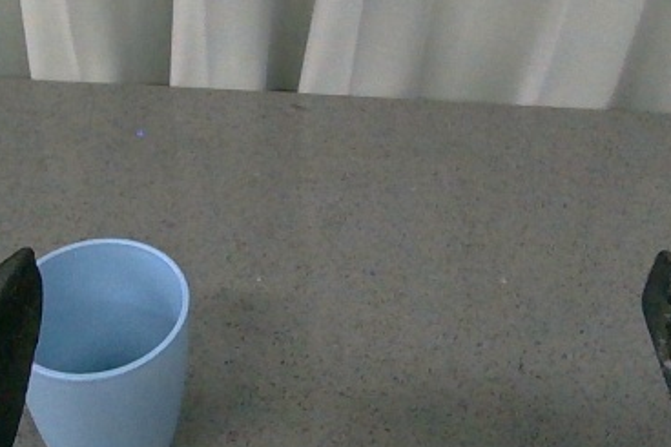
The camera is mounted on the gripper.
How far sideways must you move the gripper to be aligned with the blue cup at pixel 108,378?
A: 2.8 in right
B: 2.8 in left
B

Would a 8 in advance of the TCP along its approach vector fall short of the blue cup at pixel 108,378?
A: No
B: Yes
A

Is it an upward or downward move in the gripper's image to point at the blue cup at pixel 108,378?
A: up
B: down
B

